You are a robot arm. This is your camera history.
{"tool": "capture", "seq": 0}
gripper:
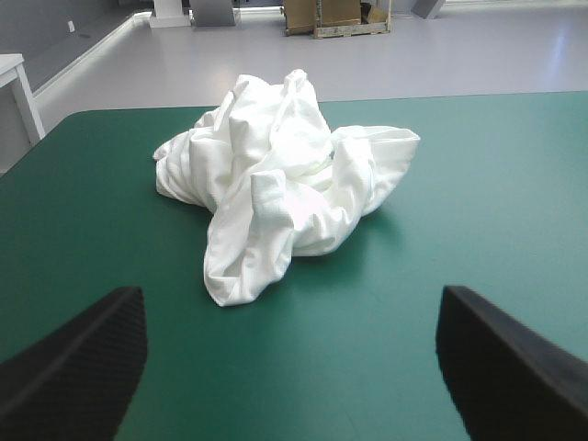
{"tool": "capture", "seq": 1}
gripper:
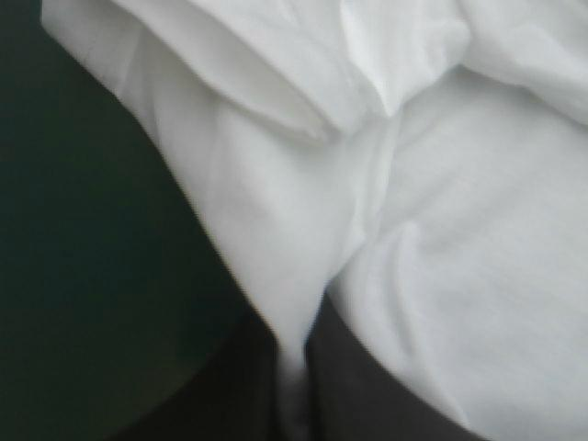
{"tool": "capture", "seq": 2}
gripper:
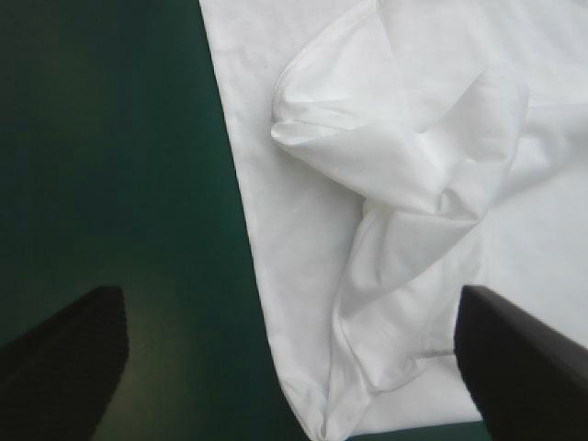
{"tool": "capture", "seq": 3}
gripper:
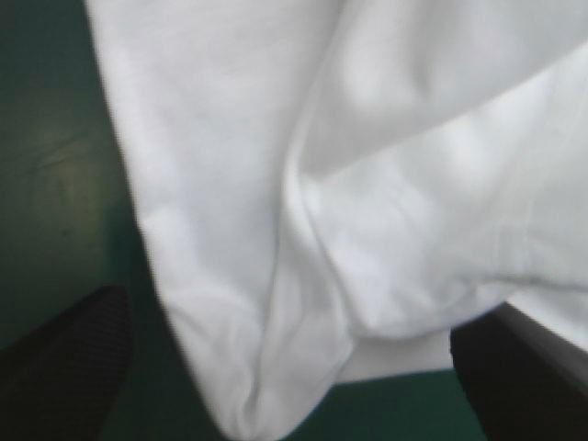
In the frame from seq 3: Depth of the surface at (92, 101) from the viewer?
11.4 cm
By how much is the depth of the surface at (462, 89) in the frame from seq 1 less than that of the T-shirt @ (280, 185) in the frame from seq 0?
19.9 cm
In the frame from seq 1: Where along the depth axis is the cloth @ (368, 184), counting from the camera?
12.1 cm
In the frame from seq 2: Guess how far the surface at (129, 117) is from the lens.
29.7 cm
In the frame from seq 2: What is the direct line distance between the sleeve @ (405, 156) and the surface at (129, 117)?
17.7 cm
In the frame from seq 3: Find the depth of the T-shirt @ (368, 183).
11.5 cm
